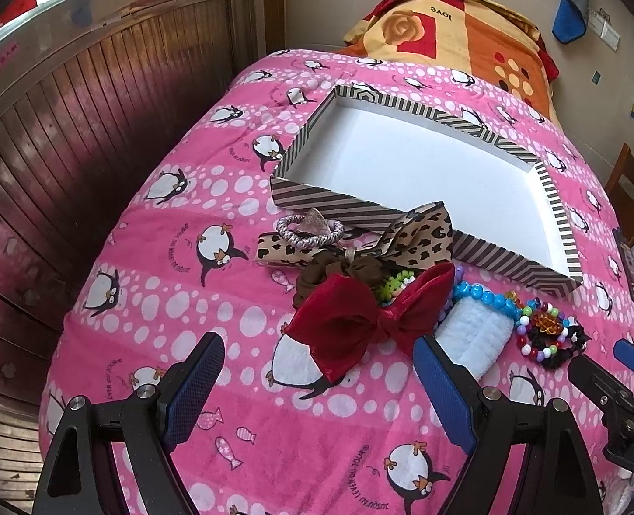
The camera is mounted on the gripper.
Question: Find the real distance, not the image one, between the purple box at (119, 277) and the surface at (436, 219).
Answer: not in this picture

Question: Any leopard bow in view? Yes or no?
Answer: yes

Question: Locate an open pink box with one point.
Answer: not in view

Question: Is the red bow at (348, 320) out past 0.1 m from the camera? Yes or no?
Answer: yes

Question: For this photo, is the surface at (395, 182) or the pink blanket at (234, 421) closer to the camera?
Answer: the pink blanket at (234, 421)

